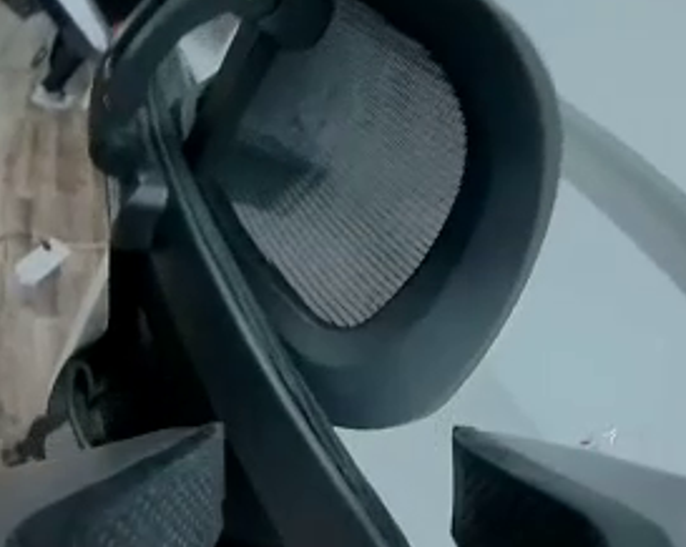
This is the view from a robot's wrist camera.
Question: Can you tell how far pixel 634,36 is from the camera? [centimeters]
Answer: 76.8 centimeters

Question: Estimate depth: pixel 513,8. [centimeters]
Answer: 98.2 centimeters

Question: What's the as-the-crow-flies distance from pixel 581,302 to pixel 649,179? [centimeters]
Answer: 36.5 centimeters

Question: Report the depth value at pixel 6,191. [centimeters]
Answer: 115.6 centimeters

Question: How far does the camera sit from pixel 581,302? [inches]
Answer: 36.7 inches

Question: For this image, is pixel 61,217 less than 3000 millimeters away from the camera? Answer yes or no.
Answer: Yes

